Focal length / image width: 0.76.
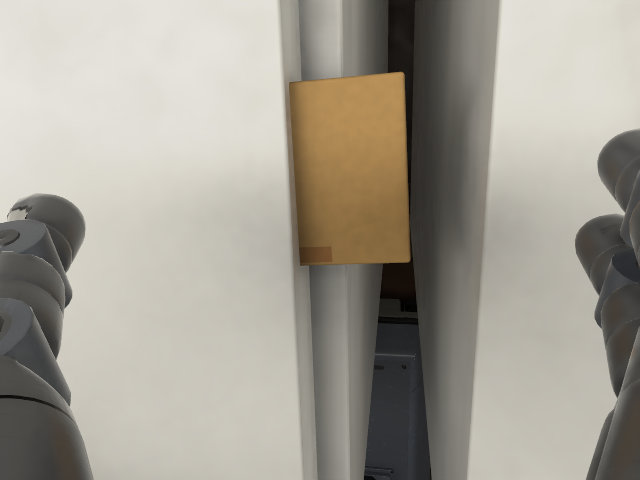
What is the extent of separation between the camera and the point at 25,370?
7.4 cm

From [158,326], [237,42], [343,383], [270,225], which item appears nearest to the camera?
[237,42]

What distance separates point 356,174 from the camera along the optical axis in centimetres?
21.6

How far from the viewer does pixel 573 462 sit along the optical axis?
0.217 meters

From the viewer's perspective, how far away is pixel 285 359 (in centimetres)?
23.6

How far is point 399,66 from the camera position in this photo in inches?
45.63

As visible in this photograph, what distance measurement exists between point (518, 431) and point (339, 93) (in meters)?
0.167

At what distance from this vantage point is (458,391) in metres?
0.263

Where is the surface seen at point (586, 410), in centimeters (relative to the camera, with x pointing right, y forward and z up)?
(11.4, 20.9, -7.3)

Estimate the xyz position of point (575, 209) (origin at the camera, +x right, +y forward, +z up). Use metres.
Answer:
(0.097, 0.185, 0.012)

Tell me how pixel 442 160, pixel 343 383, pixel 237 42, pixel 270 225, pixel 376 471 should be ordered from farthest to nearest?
pixel 376 471
pixel 442 160
pixel 343 383
pixel 270 225
pixel 237 42

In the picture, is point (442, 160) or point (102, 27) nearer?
point (102, 27)

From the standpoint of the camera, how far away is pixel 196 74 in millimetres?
202

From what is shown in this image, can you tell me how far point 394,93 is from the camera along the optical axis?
202 mm

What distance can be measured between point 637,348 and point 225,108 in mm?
177

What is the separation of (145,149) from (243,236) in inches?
2.26

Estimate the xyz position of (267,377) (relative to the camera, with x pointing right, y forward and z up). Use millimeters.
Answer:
(-26, 240, -68)

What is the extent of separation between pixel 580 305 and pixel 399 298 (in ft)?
3.766

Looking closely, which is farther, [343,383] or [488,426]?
[343,383]

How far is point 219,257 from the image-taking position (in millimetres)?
225

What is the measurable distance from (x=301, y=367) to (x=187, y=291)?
0.067 m

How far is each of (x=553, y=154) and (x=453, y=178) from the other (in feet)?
0.393

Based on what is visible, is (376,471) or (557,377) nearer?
(557,377)
